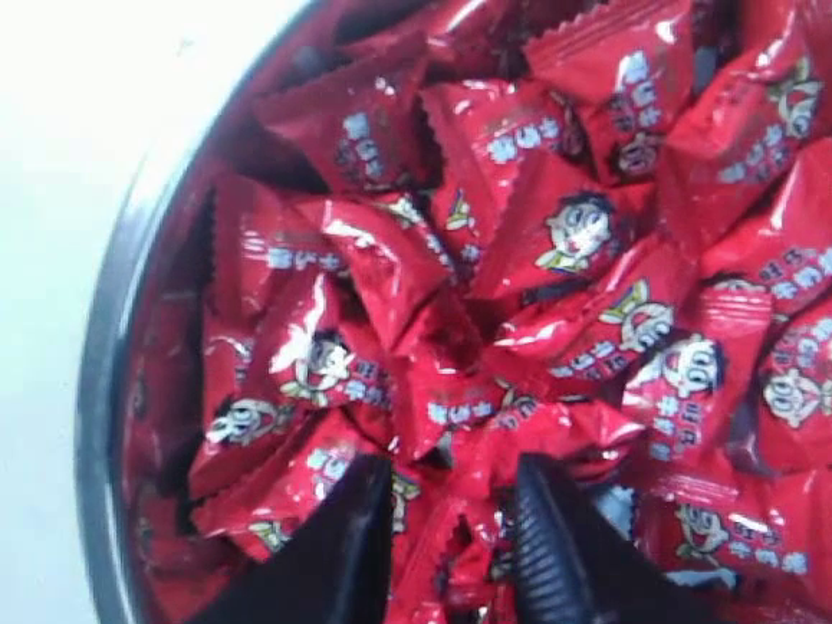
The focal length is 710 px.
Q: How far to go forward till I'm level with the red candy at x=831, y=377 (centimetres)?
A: roughly 2.2 cm
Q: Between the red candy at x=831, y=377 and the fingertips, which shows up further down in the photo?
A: the fingertips
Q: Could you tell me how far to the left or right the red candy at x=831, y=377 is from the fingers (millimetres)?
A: right: 72 mm
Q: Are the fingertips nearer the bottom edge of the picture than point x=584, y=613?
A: no
